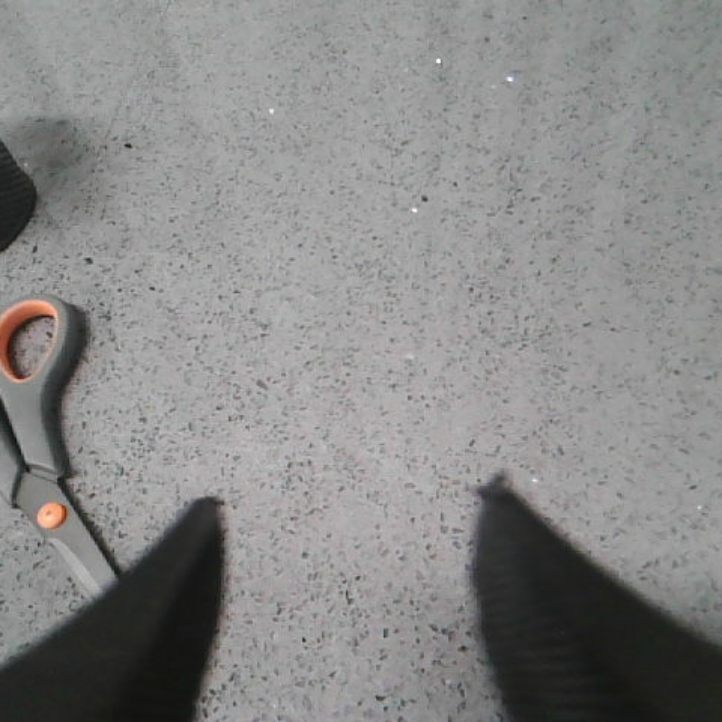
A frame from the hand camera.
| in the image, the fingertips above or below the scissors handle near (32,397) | Below. |
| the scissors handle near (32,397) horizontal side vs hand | Left. |
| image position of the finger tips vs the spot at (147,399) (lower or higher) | Lower. |
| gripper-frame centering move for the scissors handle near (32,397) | Left 5.1 inches / down 2.2 inches. |
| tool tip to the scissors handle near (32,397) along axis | 7.2 inches. |
